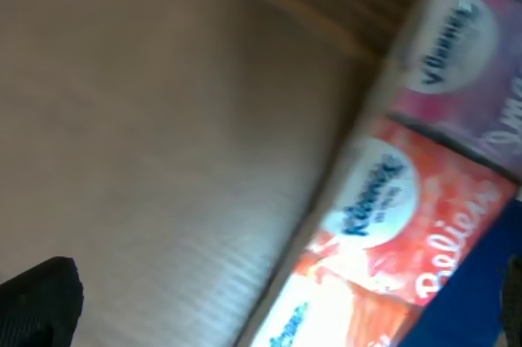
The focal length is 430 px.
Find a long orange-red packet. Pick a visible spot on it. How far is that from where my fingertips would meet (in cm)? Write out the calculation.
Where the fingertips would meet: pixel (268, 283), depth ≈ 9.5 cm
Long orange-red packet: pixel (420, 201), depth ≈ 13.9 cm
Forward = object depth - fingertip depth = 13.9 - 9.5 = 4.4 cm
Right of the fingertips ≈ 4.9 cm
Down from the fingertips ≈ -1.1 cm
Total distance = sqrt(forward^2 + right^2 + down^2) = sqrt(4.4^2 + 4.9^2 + (-1.1)^2) = 6.7 cm
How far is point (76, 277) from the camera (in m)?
0.096
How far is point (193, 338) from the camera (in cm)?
20.8
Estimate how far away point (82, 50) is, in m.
0.210
